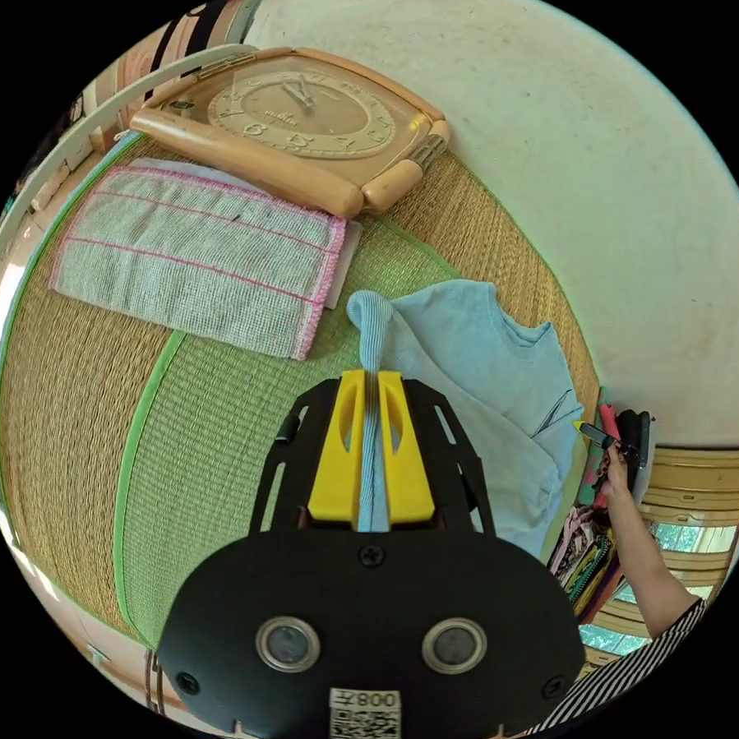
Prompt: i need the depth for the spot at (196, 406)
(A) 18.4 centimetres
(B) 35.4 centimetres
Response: (A) 18.4 centimetres

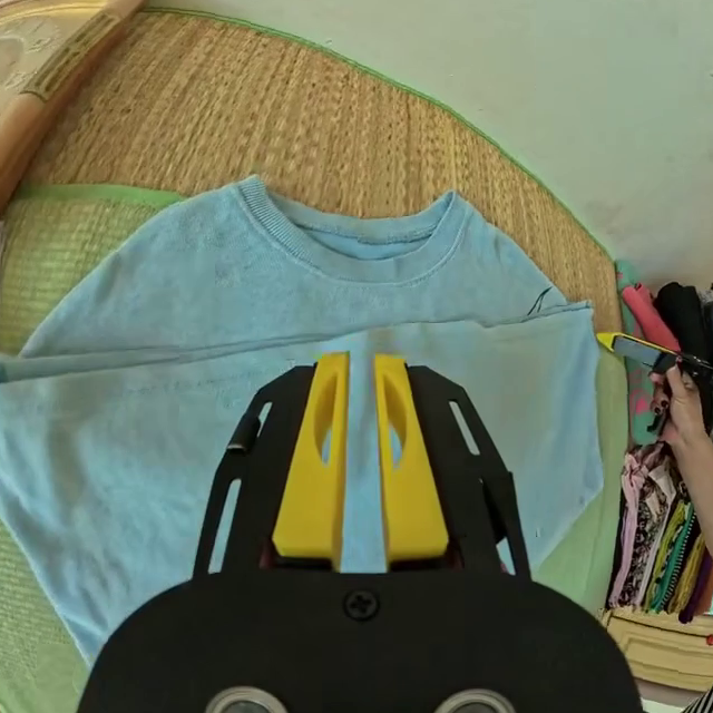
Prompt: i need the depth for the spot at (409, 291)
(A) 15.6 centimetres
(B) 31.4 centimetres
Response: (B) 31.4 centimetres

